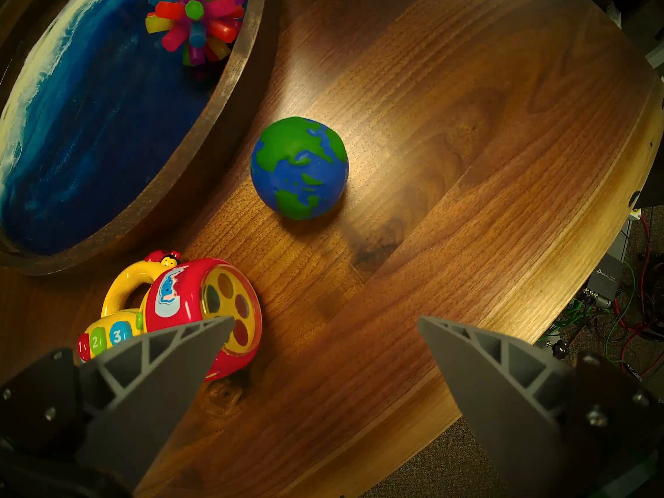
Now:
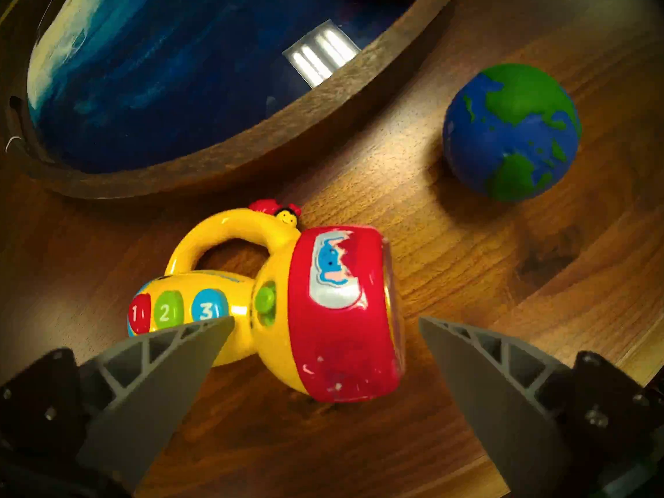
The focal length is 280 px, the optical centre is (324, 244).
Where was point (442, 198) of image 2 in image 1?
[283, 221]
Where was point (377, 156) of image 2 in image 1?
[231, 201]
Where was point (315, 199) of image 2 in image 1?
[194, 242]
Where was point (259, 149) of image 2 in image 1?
[133, 221]
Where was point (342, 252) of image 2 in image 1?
[175, 281]
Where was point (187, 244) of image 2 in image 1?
[111, 294]
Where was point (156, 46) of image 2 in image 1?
[69, 151]
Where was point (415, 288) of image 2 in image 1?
[277, 292]
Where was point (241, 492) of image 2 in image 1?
[199, 483]
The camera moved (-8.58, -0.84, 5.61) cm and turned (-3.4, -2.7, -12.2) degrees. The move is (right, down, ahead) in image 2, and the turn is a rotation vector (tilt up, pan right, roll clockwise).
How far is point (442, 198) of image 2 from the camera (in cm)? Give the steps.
Match in image 1: (283, 221)
Lens distortion: small
Corrected for the turn = (283, 221) rotated by (3.4, 2.7, 12.2) degrees = (304, 198)
Parallax in x = 304 - 442 = -138 px
Pixels from centre = 304 - 324 = -20 px
Depth = (focal length * move right - pixels from centre * move ahead) / parallax = (280 * (-8.58) - (-20) * 5.61) / (-138) = (-2402.4 - (-112.2)) / (-138) = -2290.2 / (-138) = 16.6 cm
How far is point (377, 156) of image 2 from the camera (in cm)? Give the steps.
Match in image 1: (231, 201)
Lens distortion: small
Corrected for the turn = (231, 201) rotated by (3.4, 2.7, 12.2) degrees = (257, 167)
Parallax in x = 257 - 377 = -120 px
Pixels from centre = 257 - 324 = -67 px
Depth = (focal length * move right - pixels from centre * move ahead) / parallax = (280 * (-8.58) - (-67) * 5.61) / (-120) = (-2402.4 - (-375.87)) / (-120) = -2026.53 / (-120) = 16.9 cm
